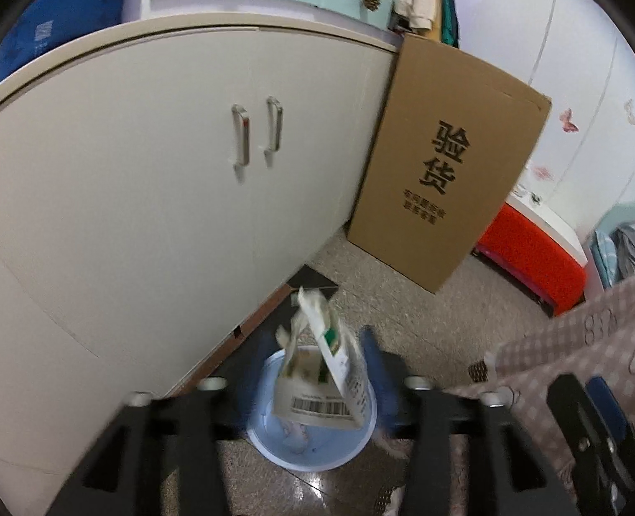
Q: What distance separates point <493, 294> from the camera?
(A) 453.3 cm (B) 273.0 cm (C) 99.0 cm (D) 164.4 cm
A: (C)
Q: What's the distance to point <186, 217> from the camera position?
(A) 56.3 cm (B) 32.8 cm
A: (B)
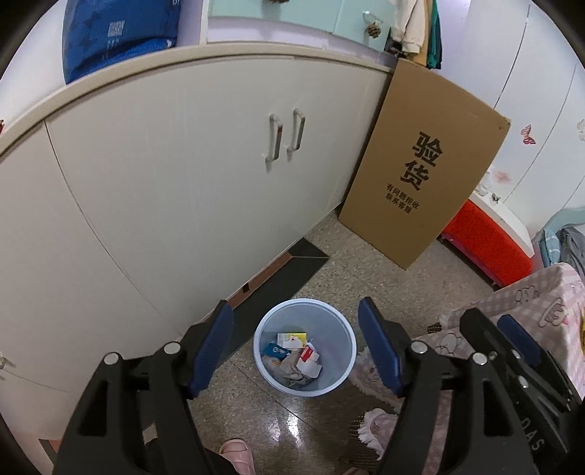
Q: What distance separates point <255, 382> from the camera?
(A) 587.2 cm (B) 128.7 cm (C) 60.3 cm (D) 274.9 cm
A: (C)
Q: What's the distance to point <302, 232> from the camera position?
(A) 162.8 cm (B) 296.9 cm (C) 89.3 cm (D) 49.0 cm
A: (C)
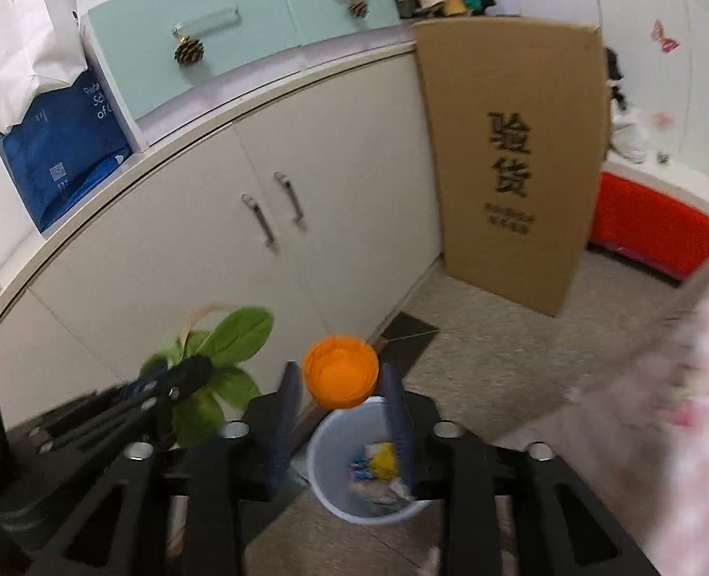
Q: What distance separates point <483, 349> from the camera?
(A) 173.8 cm (B) 246.9 cm (C) 122.3 cm (D) 86.1 cm
A: (D)
Q: What's the distance to point <424, 335> from the camera position?
(A) 94.8 cm (B) 47.2 cm (C) 190.6 cm
A: (A)
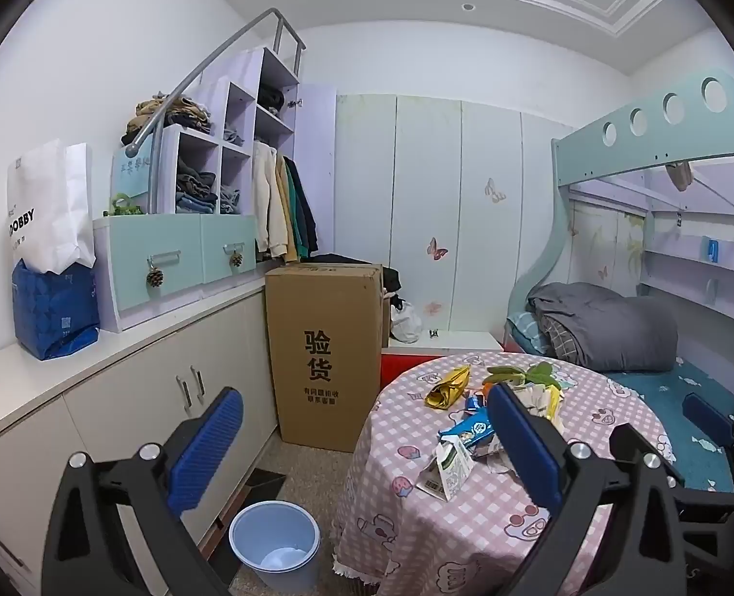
Q: What distance separates point <342, 422> from the camera?
(A) 121.0 cm (B) 60.9 cm
A: (A)
Q: What's the distance to point <161, 460> from the camera position?
(A) 1.3 cm (B) 2.7 cm (C) 0.6 cm (D) 5.8 cm
A: (D)
